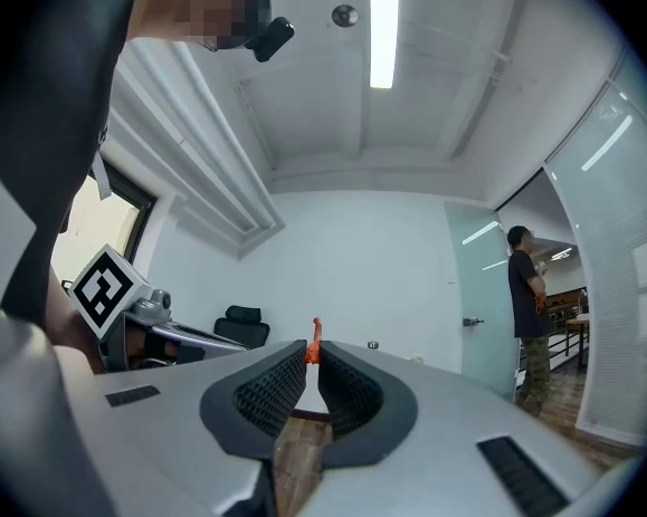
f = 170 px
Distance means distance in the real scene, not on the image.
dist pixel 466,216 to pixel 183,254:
2.91 m.
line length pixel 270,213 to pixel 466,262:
2.13 m.
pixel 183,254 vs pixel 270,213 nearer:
Pixel 183,254.
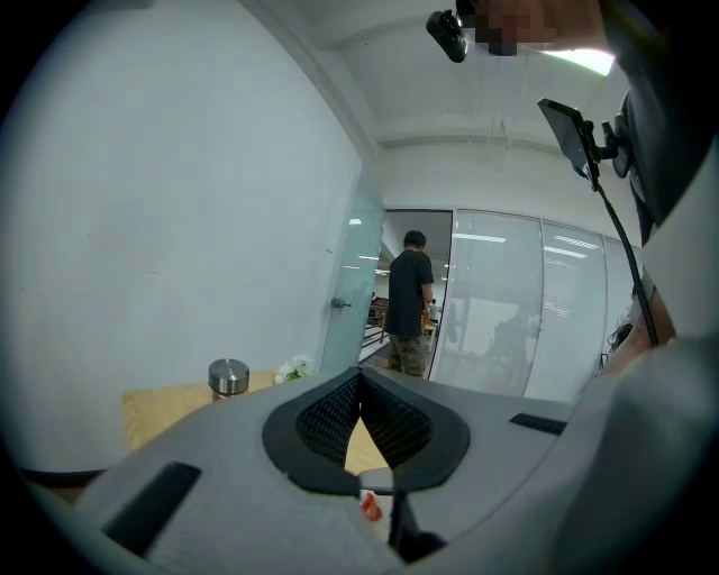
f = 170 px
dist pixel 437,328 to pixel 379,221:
1.42 m.
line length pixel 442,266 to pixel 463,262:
0.47 m.
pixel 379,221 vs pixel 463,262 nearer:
Pixel 463,262.
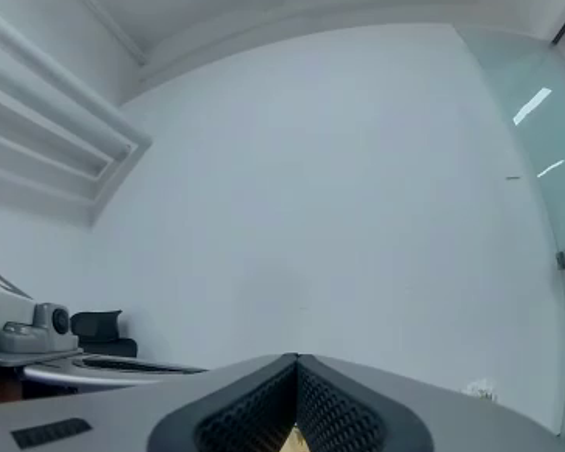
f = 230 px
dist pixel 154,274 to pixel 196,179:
0.51 m.
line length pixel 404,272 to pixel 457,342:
0.34 m.
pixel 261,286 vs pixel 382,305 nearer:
Pixel 382,305.
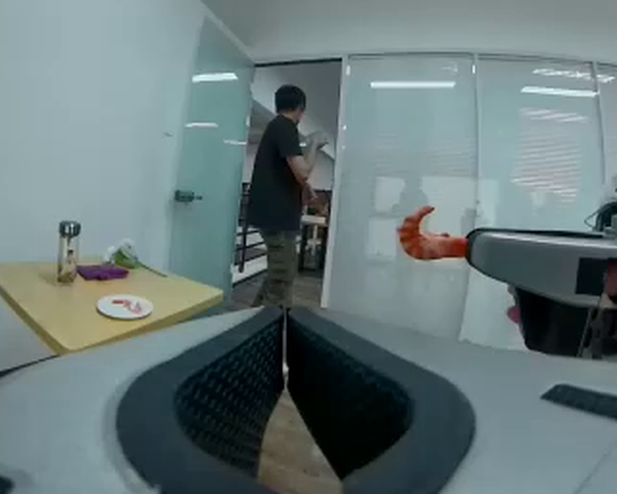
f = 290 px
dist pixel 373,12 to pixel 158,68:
1.86 m.
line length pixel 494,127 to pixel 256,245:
2.81 m.
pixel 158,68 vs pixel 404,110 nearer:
Pixel 158,68.
